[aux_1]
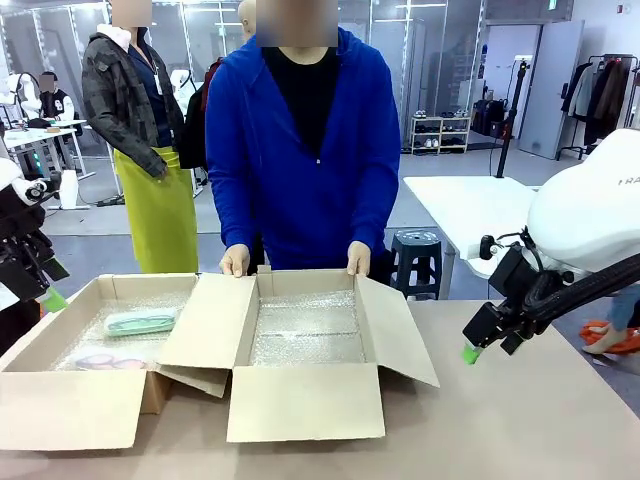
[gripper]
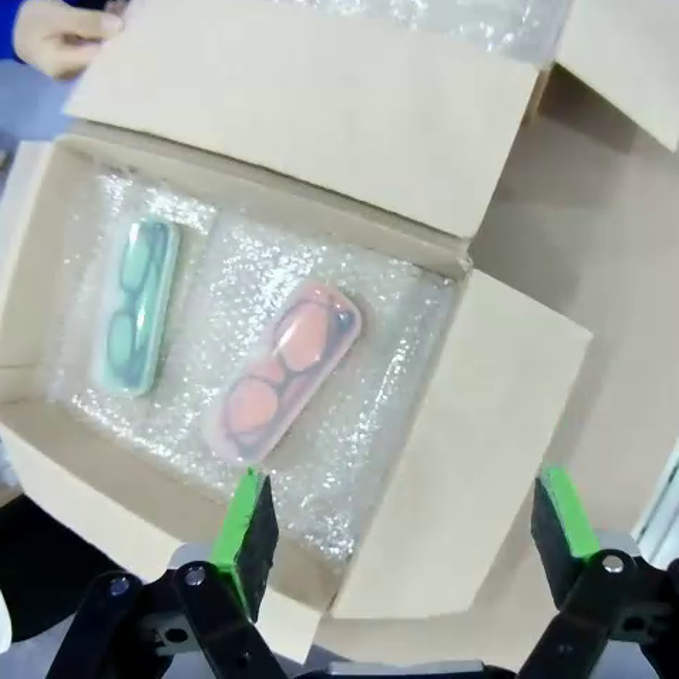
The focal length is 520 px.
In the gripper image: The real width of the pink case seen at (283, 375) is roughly 5 cm.
